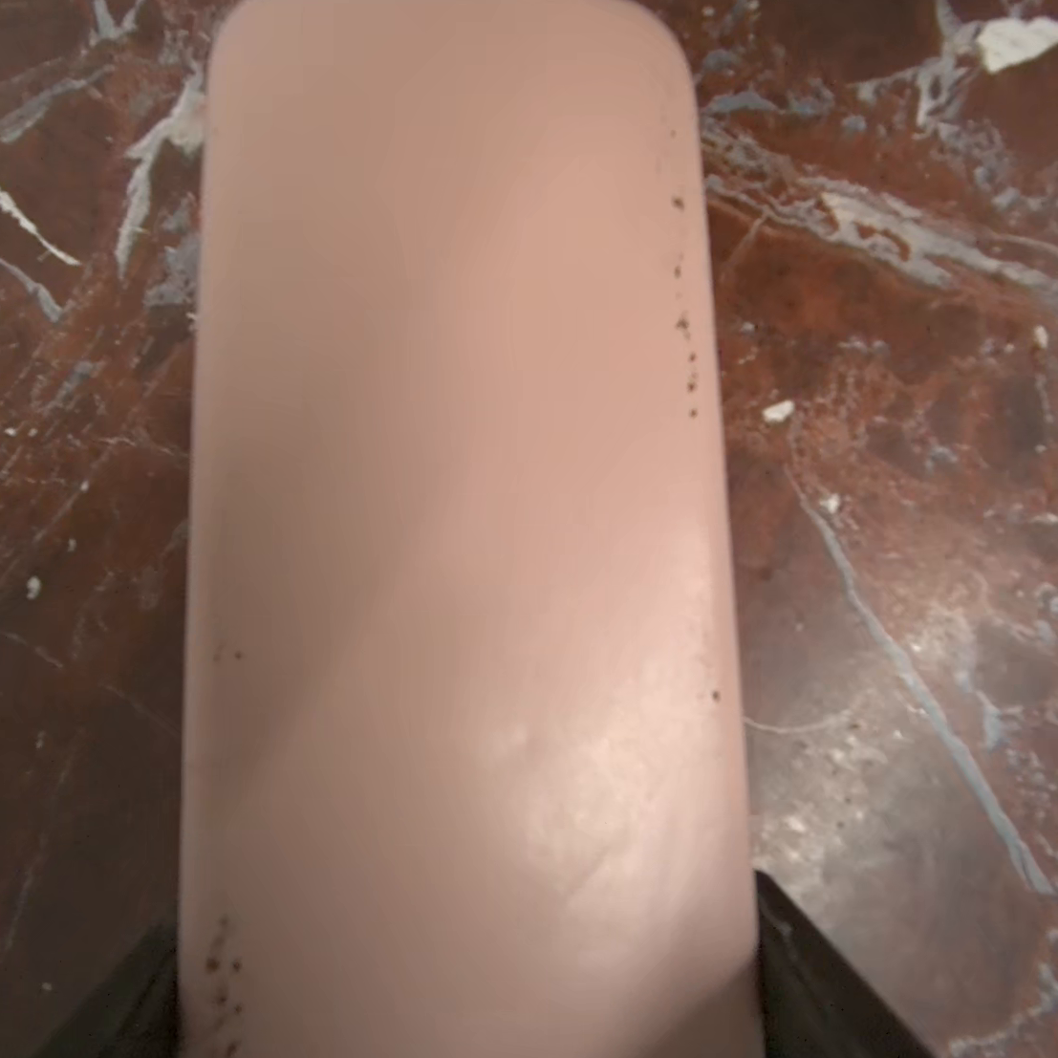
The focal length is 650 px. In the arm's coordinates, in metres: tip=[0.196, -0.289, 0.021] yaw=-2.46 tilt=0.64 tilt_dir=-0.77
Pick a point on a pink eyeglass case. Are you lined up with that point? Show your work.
Pink eyeglass case: pixel (462, 471)
Spot straight below the gripper: (484, 908)
Error right in the picture ~ -0.001 m
Error up in the picture ~ 0.056 m
Picture right, in the arm's axes = (cos(yaw), sin(yaw)) = (cos(-2.46), sin(-2.46)) = (-0.777, -0.630)
Picture up, in the arm's axes = (-sin(yaw), cos(yaw)) = (0.630, -0.777)
Move = error right * picture right + error up * picture up = -0.001 * (-0.777, -0.630) + 0.056 * (0.630, -0.777) = (0.036, -0.043) m
Goal = tip + move = (0.196, -0.289) + (0.036, -0.043) = (0.232, -0.332) m
Distance to move = sqrt(0.036**2 + (-0.043)**2) = 0.056 m
Lined up (within 0.02 m)? 0.056 >= 0.02, so no
